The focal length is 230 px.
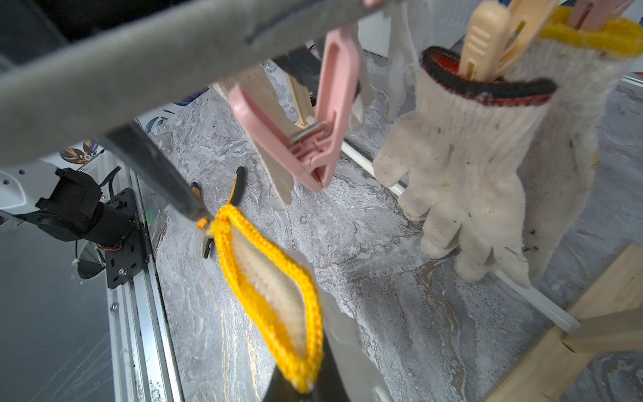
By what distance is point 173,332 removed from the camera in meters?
0.330

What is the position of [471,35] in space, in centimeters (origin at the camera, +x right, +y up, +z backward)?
(6.7, 7.0, -10.9)

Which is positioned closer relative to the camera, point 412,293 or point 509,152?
point 509,152

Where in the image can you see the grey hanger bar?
[128, 67]

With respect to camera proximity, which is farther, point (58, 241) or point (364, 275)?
point (58, 241)

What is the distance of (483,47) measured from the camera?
0.108 metres

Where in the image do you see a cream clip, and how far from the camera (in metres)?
[481, 41], 0.107 metres

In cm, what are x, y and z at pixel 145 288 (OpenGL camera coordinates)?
(-29.4, -13.5, -37.1)

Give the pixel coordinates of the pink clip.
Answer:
(309, 139)

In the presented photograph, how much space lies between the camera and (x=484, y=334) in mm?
259

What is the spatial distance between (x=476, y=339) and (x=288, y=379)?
0.903 ft

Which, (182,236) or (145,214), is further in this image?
(145,214)

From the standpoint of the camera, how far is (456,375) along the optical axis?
248 mm

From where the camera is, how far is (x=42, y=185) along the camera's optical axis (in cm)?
29.7

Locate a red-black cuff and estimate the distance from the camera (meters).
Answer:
[498,91], 0.110 meters

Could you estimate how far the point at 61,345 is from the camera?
35.3 cm

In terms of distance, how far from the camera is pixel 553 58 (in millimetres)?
132

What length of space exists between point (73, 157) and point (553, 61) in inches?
34.13

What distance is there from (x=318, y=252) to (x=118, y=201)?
0.441m

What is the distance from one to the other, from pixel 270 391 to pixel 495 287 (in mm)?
301

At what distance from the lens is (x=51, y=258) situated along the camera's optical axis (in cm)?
44.3
